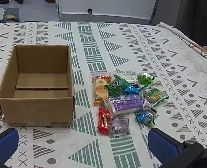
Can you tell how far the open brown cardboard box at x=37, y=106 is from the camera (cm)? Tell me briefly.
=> About 37.3 cm from the camera.
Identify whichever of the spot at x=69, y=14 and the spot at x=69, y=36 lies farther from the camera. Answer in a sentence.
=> The spot at x=69, y=14 is more distant.
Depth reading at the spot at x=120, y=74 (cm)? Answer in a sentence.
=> The camera is 60.0 cm from the spot at x=120, y=74.
